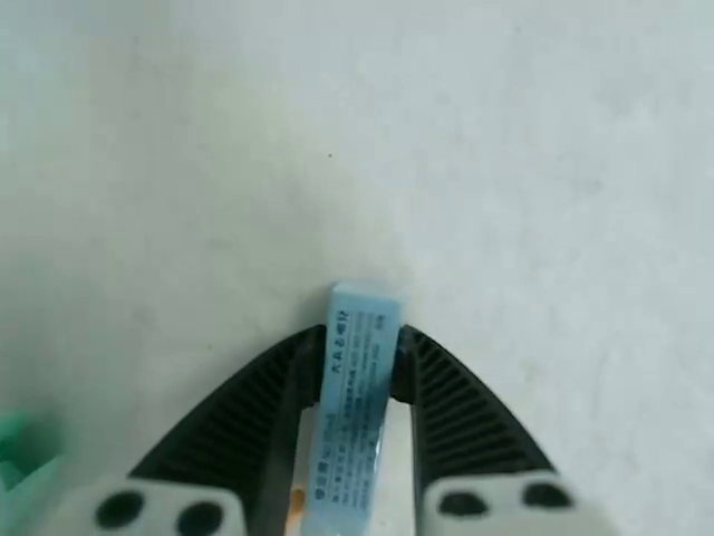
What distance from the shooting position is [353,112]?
5.56 inches

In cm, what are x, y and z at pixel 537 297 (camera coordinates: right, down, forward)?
(5.1, 0.9, 15.0)

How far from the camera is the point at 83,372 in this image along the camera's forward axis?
5.92 inches

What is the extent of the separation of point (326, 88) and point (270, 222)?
0.04 metres

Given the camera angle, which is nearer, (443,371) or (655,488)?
(443,371)

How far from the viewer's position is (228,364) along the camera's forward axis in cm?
15.1

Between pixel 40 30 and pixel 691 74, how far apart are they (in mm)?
180

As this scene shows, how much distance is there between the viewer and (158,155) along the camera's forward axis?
0.462 feet

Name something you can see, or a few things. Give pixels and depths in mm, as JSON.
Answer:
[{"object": "eraser", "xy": [351, 403], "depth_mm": 125}]

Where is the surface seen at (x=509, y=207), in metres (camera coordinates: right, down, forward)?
(0.041, -0.018, 0.147)

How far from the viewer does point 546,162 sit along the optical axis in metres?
0.14

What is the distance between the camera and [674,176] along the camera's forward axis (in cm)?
14.6

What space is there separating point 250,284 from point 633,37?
5.05 inches

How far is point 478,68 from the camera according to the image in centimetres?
14.1

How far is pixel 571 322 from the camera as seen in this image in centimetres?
15.2

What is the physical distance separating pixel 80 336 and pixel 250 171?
7.0 cm
